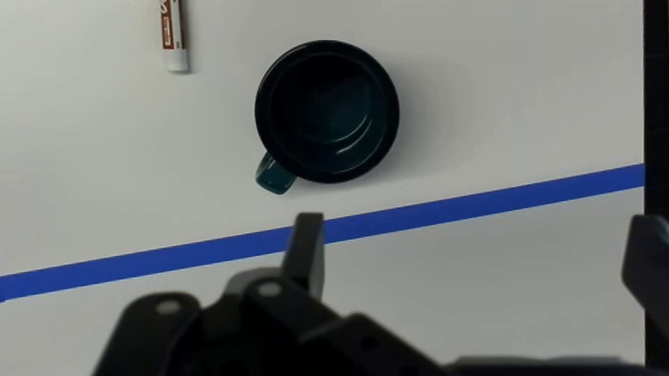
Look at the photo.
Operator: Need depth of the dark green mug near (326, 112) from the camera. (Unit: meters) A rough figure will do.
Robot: 0.48
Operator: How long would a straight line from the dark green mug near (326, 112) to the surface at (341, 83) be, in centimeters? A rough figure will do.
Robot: 3
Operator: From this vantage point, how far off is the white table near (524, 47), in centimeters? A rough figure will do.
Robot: 48
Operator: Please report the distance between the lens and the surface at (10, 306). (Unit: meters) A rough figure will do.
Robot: 0.53
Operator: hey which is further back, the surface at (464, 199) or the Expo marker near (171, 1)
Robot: surface at (464, 199)
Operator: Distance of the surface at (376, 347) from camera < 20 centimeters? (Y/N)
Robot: Y
